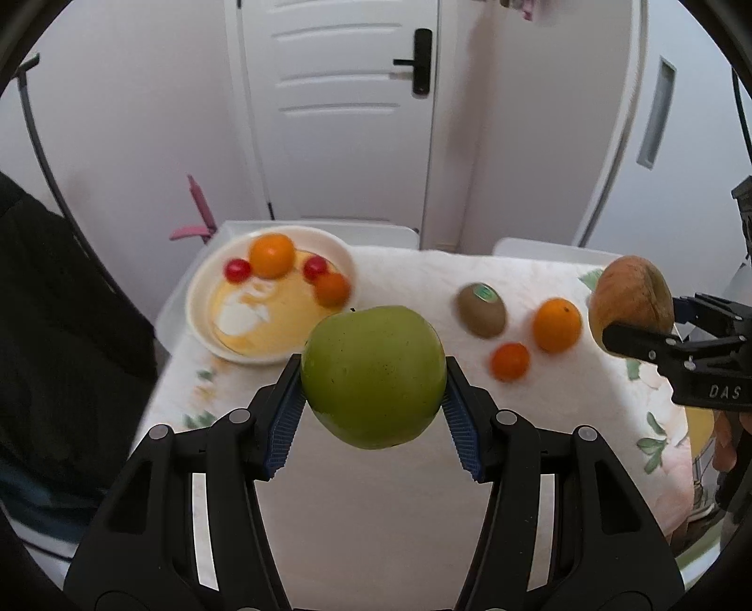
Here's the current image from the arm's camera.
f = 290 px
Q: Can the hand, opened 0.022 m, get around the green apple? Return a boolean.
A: False
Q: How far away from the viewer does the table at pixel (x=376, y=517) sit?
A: 0.17 m
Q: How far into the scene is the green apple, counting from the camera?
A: 0.09 m
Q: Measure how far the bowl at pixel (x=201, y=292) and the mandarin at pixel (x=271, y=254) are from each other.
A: 0.10 m
